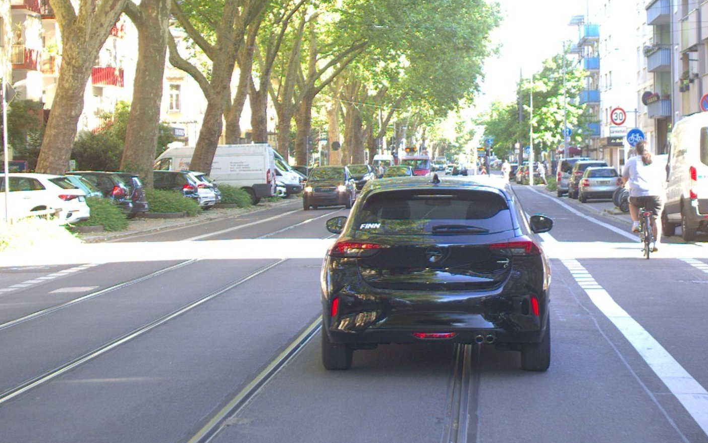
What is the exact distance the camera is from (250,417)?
36.1ft

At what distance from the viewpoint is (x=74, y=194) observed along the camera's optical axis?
128 ft

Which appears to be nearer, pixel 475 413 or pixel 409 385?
pixel 475 413

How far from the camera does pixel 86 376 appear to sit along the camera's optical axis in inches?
504

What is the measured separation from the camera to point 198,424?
10.4 meters

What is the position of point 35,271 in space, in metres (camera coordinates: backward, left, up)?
(-26.74, 4.90, -0.75)

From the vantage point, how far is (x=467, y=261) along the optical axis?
12.0 m

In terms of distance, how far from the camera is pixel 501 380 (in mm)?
12347

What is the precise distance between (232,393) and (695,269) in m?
14.1

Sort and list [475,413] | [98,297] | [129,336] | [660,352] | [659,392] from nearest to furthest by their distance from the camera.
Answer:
1. [475,413]
2. [659,392]
3. [660,352]
4. [129,336]
5. [98,297]

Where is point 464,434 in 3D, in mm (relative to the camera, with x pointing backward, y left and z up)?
(-10099, -643, -1230)

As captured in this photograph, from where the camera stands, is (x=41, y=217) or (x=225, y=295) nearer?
(x=225, y=295)

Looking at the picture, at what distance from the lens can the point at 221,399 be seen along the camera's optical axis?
37.5 feet

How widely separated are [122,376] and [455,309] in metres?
2.63

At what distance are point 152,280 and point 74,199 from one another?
1640 centimetres

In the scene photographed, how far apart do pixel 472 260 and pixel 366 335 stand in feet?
2.94

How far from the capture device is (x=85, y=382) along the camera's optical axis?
12523mm

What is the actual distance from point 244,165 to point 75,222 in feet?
110

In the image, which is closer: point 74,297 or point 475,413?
point 475,413

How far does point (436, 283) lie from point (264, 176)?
57743 millimetres

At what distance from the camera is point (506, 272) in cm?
1201

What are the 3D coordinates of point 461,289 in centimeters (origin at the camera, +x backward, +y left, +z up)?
(-1197, -74, -47)

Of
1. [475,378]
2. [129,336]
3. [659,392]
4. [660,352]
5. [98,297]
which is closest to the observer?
[659,392]
